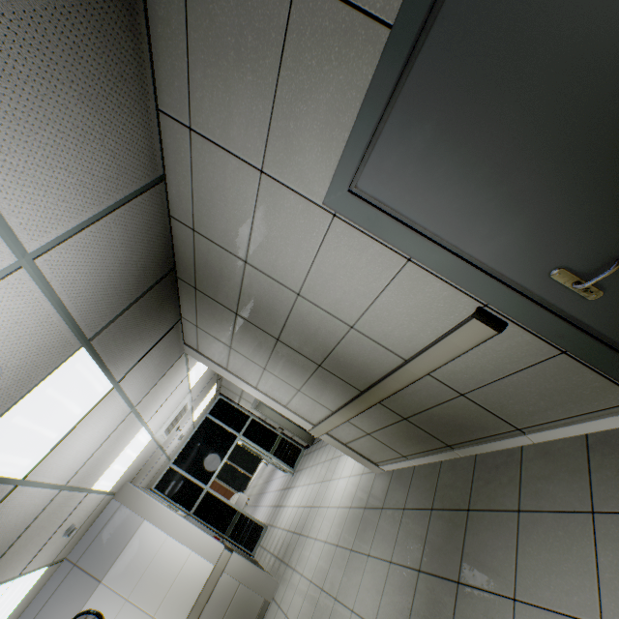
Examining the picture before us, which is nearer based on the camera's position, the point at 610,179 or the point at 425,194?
the point at 610,179

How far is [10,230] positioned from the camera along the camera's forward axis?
1.43m

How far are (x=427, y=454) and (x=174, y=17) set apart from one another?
13.0 ft

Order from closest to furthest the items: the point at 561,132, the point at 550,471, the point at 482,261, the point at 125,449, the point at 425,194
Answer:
the point at 561,132, the point at 425,194, the point at 482,261, the point at 550,471, the point at 125,449

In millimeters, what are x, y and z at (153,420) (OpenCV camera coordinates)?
(-2551, 1809, 5055)

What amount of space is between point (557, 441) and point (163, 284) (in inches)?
135

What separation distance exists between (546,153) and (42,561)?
6.58 m

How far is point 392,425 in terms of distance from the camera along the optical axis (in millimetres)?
3238

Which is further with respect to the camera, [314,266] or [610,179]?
[314,266]

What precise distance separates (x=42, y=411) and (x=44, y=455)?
2.27ft

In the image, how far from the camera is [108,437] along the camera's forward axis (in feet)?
12.5

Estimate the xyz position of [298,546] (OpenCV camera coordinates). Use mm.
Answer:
(-202, 4312, 5621)

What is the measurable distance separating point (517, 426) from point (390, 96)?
2.38 meters

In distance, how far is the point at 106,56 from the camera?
54.2 inches

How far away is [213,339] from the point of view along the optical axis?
151 inches

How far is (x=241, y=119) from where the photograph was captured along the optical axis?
1.61 meters

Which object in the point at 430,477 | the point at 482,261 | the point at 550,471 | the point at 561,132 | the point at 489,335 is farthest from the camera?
the point at 430,477

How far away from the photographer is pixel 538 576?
1.80 metres

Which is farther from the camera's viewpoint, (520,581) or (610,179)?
(520,581)

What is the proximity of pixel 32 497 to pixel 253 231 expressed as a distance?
10.9ft

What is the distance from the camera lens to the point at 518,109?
1.08 metres

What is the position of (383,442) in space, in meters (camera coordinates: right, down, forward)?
(0.87, 1.57, 3.65)

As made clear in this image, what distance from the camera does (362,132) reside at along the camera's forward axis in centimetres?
136
